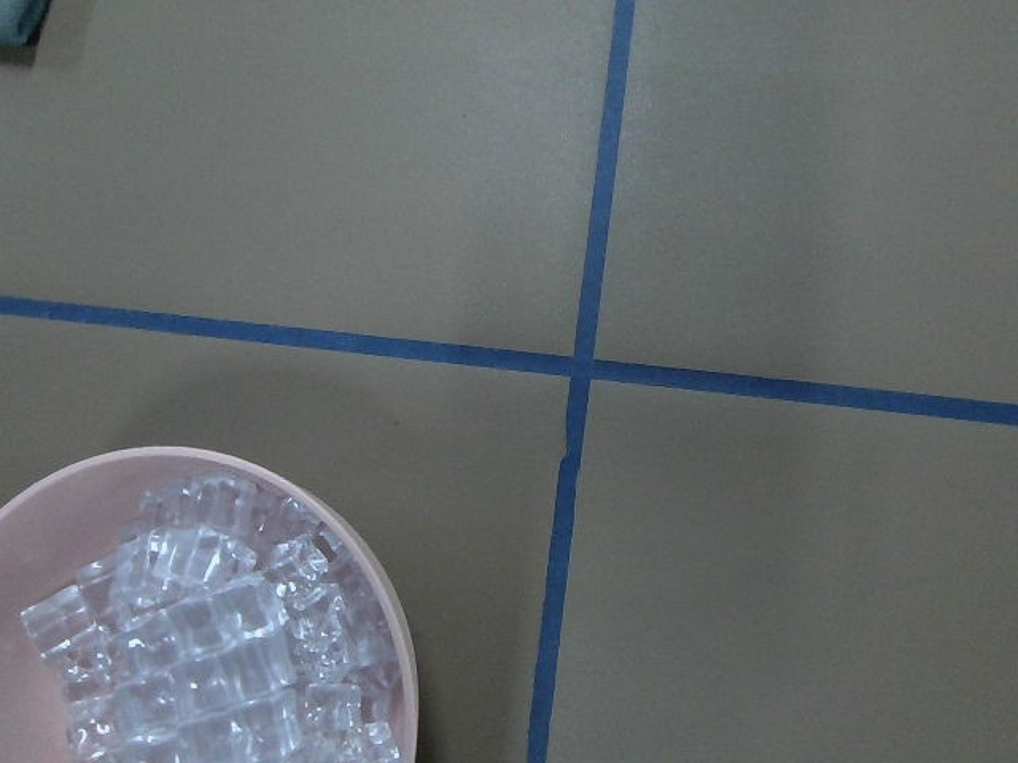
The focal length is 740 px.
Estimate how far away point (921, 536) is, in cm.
34.4
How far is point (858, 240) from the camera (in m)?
0.36
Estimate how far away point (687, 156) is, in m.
0.37
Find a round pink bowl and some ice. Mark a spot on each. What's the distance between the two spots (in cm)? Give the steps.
Round pink bowl: pixel (58, 525), depth ≈ 31.1 cm
Ice: pixel (61, 615), depth ≈ 32.8 cm
Difference in the image plane ≈ 4.5 cm
Depth difference = 32.8 - 31.1 = 1.7 cm
Distance = √(difference in the image plane² + depth difference²) = √(4.5² + 1.7²) = 4.8 cm
